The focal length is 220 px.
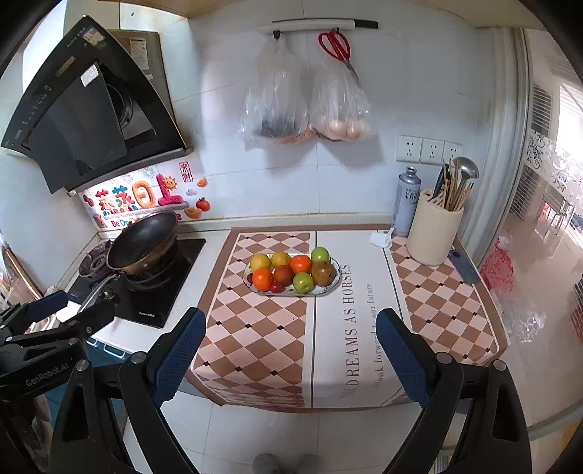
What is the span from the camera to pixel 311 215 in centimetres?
82.0

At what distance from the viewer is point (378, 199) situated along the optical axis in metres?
0.754

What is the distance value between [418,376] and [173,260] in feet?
2.511

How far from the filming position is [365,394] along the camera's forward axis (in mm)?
454

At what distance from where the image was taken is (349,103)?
475 mm

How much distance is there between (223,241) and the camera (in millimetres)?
822

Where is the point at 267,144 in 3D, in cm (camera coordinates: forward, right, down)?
(66.1, -7.1, -32.6)

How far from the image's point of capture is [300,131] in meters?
0.566

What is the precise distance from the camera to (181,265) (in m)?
0.738

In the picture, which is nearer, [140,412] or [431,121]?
[140,412]

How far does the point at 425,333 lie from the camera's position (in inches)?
18.02

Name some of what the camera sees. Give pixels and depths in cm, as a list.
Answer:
- oval patterned plate [337,276]: 61.3 cm
- black wok [143,241]: 74.6 cm
- cream utensil holder [434,234]: 55.3 cm

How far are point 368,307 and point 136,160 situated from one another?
2.864 ft

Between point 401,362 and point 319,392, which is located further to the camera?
point 319,392

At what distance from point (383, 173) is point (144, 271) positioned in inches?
33.33

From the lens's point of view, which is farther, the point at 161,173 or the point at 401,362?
the point at 161,173

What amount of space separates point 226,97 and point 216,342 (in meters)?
0.699

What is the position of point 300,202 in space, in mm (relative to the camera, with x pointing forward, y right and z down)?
(797, 39, -160)
